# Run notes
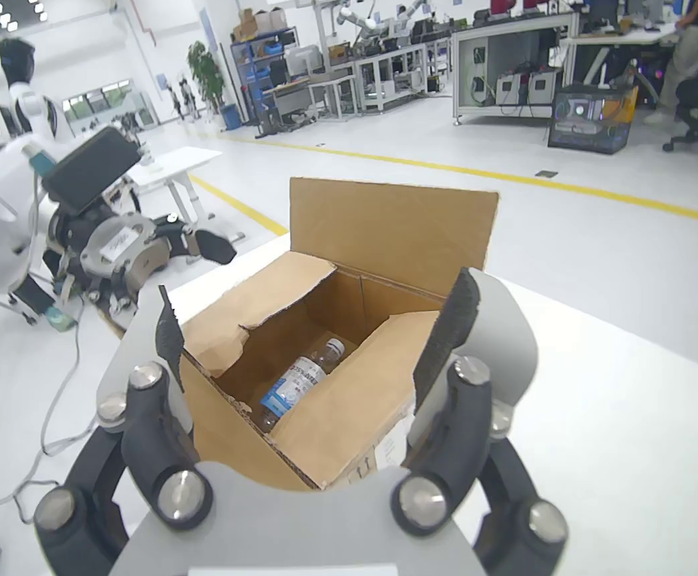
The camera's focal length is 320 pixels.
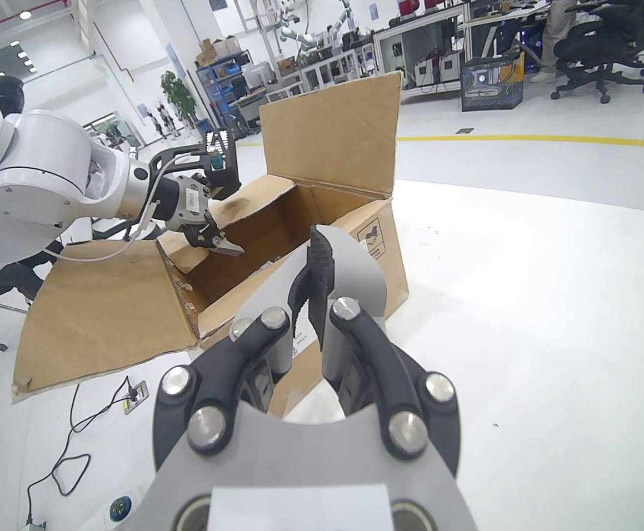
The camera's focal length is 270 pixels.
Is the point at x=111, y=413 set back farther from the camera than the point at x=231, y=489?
Yes.
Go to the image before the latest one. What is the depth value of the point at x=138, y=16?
4.83 metres.
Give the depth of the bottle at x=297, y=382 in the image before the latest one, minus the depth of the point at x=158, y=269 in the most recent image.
0.13 metres.
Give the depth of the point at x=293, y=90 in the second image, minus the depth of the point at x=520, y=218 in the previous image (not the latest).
2.55 metres.
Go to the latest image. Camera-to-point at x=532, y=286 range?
0.33 metres.
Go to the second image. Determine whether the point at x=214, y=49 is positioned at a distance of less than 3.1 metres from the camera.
No.
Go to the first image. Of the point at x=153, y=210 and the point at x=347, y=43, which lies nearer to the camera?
The point at x=153, y=210.
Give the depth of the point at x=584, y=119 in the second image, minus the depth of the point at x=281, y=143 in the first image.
-2.80 metres.
